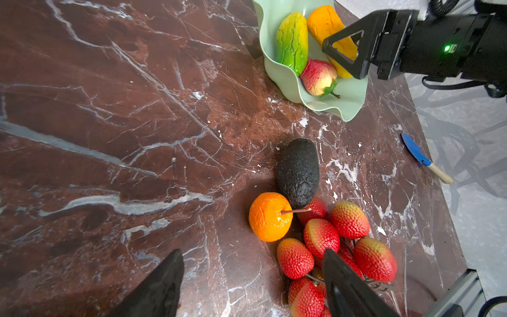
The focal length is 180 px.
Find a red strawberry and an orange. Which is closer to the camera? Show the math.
Red strawberry: pixel (317, 77), depth ≈ 28.7 cm
Orange: pixel (270, 216), depth ≈ 17.9 cm
Depths: 17.9 < 28.7
Answer: orange
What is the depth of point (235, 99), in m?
0.240
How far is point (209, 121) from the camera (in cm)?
21.2
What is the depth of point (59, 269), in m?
0.127
